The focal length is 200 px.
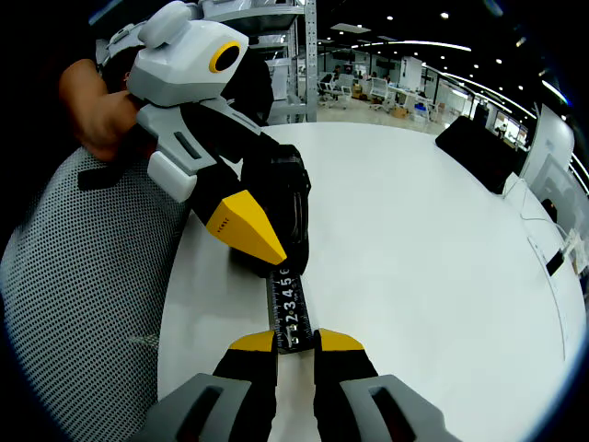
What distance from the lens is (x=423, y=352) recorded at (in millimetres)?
107

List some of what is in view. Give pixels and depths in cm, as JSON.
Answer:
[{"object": "blade", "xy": [288, 309], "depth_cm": 11.9}]

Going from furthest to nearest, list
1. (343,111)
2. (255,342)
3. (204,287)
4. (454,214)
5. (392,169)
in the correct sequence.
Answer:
(343,111) → (392,169) → (454,214) → (204,287) → (255,342)

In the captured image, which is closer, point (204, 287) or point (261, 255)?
point (261, 255)

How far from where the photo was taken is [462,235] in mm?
182

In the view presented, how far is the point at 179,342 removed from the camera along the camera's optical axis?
0.118 meters

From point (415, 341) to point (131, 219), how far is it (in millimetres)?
295

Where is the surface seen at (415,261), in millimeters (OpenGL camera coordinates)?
(116, -27, -163)

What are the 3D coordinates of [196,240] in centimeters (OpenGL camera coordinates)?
(-10.6, -0.8, -18.8)

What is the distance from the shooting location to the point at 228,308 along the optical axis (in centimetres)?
14.1

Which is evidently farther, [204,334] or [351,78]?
[351,78]

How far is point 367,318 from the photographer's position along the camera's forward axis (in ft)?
0.434

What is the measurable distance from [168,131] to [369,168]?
26.5 centimetres

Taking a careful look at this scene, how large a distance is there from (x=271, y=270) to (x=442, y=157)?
45.4cm

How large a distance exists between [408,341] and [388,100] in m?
4.670

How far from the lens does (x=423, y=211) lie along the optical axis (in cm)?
21.0

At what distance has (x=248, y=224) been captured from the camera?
11.1 cm

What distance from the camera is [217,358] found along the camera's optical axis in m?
0.113
